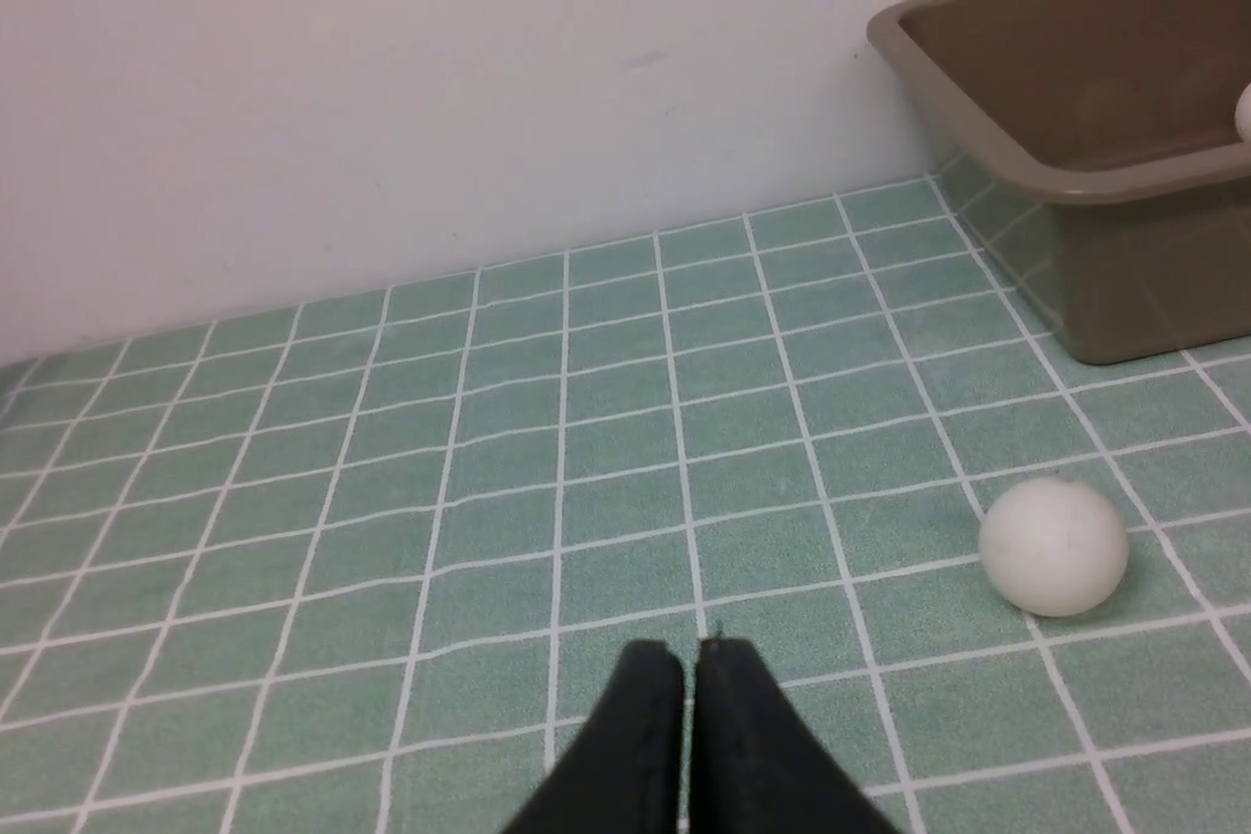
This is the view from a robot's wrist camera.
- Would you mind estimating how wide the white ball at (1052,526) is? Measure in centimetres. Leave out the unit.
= 3.9
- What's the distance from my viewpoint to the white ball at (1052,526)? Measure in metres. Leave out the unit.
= 0.304
